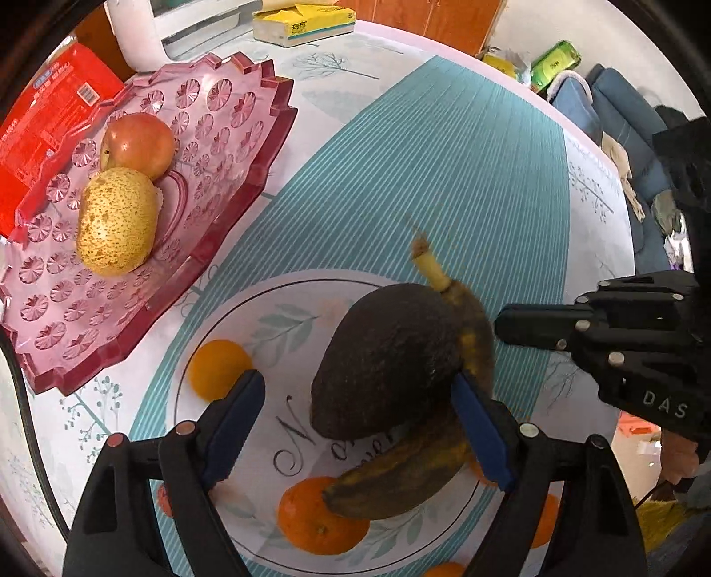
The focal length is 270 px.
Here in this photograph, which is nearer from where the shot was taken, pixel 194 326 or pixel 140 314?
pixel 140 314

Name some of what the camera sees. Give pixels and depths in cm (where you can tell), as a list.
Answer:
- round printed plate (249,310): 15.1 cm
- dark avocado (386,363): 10.4 cm
- pink glass fruit tray (249,132)
- speckled yellow pear (118,221)
- overripe banana (413,470): 9.9 cm
- apple (140,144)

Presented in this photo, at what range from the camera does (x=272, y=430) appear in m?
0.13

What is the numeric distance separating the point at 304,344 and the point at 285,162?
13.7 cm

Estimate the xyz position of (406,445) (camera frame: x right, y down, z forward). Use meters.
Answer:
(0.024, 0.066, 0.111)

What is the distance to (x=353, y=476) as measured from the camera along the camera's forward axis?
0.332 ft

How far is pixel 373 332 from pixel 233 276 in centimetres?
9.9

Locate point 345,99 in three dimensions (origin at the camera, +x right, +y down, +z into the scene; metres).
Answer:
(-0.008, -0.199, 0.216)

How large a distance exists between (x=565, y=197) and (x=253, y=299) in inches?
12.32

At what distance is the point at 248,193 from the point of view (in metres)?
0.09

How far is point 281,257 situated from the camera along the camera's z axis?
0.533 feet

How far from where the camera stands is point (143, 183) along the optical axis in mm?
117

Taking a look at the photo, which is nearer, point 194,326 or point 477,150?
point 194,326

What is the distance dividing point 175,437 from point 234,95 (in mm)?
215

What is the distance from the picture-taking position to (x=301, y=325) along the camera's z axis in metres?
0.15

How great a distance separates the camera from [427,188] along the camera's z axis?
18.9cm

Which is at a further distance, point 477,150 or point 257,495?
point 477,150

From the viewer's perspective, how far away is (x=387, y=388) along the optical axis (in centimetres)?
10.4
